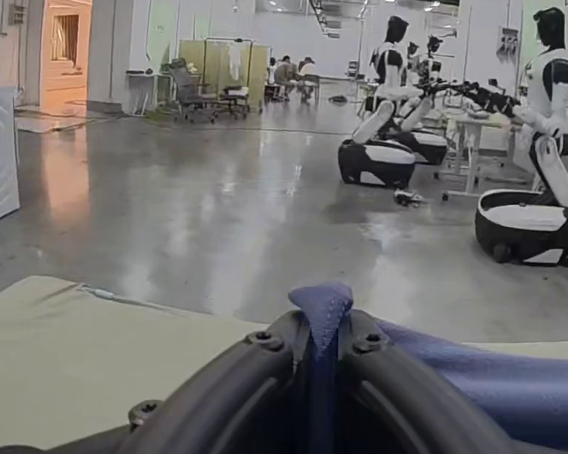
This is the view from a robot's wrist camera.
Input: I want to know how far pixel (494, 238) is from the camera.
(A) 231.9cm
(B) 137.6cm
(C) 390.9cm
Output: A
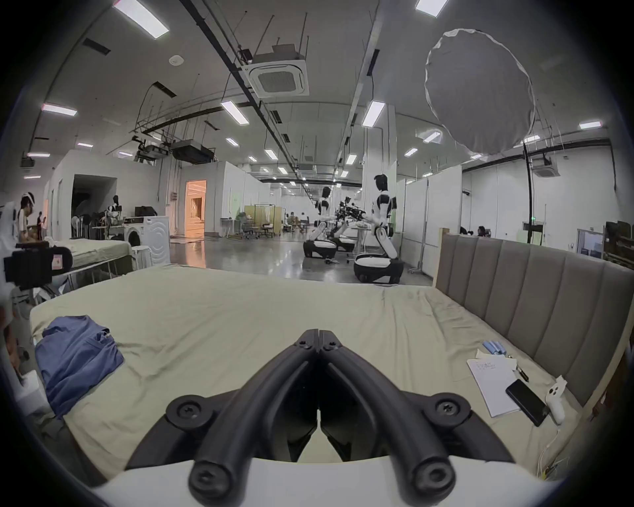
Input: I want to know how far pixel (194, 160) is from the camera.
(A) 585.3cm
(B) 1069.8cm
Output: A
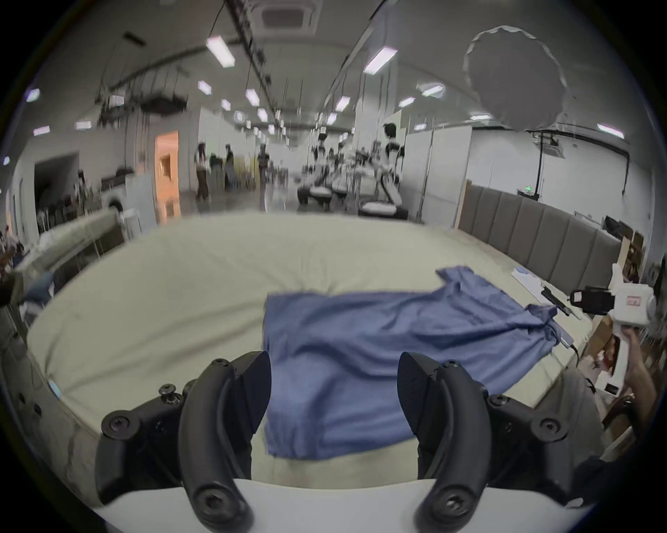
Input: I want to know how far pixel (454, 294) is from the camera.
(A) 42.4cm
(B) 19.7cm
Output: A
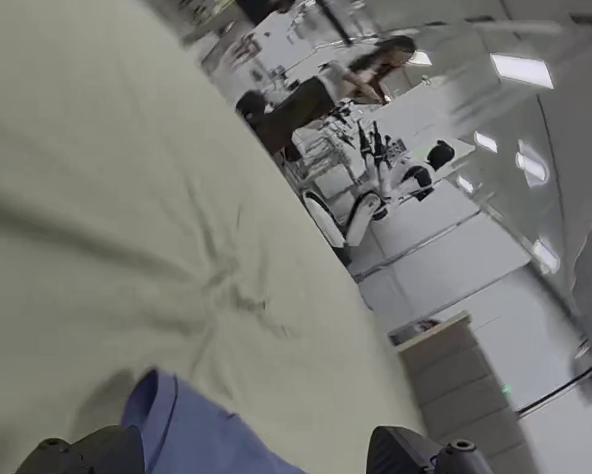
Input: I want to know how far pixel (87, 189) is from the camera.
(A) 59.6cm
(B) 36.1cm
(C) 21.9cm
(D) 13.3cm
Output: C
